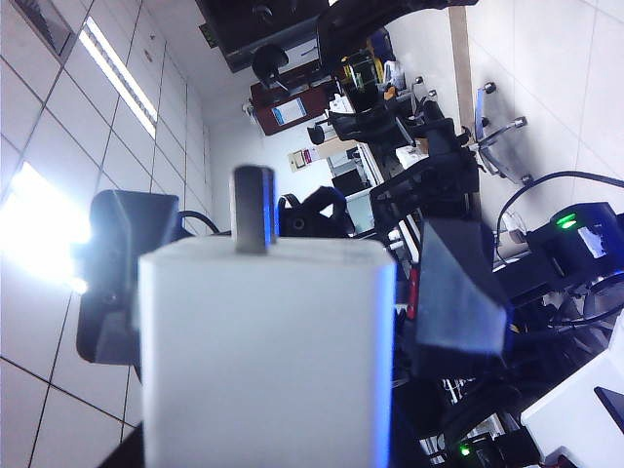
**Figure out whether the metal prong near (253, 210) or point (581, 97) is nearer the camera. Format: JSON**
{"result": "metal prong near (253, 210)"}

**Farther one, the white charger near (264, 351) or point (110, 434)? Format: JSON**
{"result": "point (110, 434)"}

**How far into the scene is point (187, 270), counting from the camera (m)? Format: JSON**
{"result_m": 0.081}

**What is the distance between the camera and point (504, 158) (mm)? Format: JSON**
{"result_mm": 2947}

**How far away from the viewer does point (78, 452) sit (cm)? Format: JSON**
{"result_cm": 233.5}

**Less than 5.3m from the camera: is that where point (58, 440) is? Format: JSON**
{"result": true}

